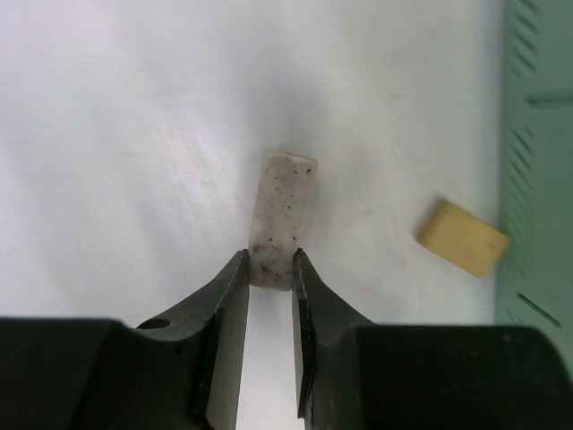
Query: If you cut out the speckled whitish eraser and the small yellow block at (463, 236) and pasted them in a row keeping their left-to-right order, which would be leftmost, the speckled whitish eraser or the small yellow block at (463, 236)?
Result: The speckled whitish eraser.
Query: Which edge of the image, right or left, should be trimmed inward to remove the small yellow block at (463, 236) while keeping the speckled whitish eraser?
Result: Right.
